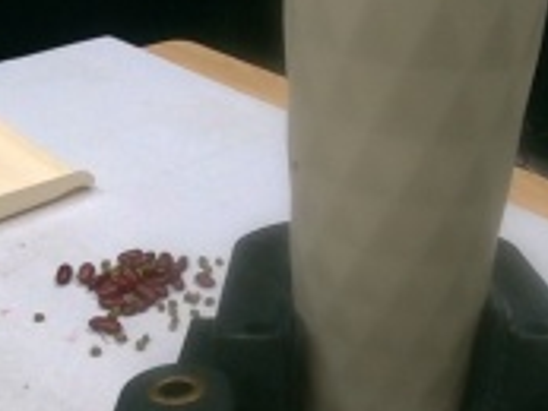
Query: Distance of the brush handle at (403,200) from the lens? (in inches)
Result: approx. 2.7in
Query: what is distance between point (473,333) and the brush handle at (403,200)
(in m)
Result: approx. 0.024m
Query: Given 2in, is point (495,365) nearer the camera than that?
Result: no
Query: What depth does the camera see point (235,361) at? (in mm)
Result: approx. 77mm
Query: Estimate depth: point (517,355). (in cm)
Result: approx. 7.4cm
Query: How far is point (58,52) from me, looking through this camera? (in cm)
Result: approx. 70.8cm
